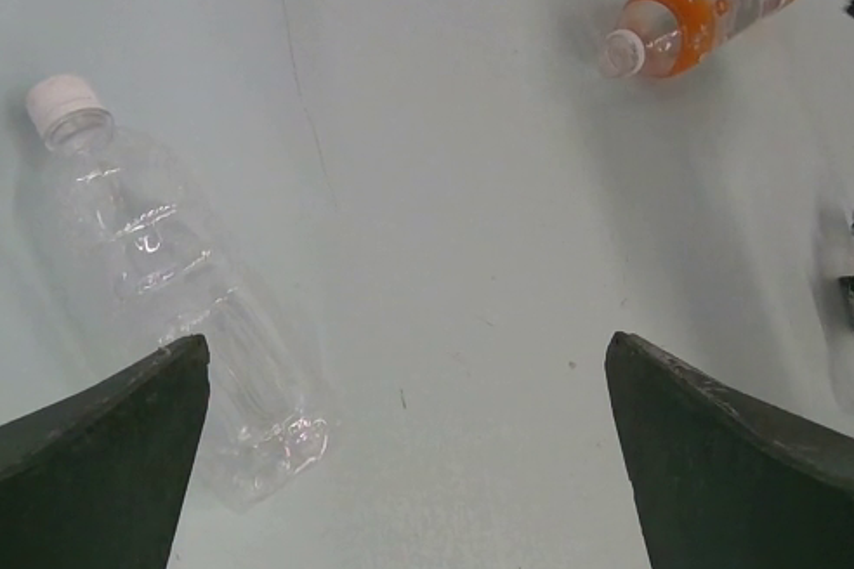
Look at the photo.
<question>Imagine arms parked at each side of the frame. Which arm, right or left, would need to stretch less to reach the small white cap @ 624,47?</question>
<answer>right</answer>
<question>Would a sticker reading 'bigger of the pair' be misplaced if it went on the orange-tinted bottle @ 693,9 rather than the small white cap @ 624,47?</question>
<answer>no</answer>
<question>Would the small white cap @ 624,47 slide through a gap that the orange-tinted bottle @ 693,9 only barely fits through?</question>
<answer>yes</answer>
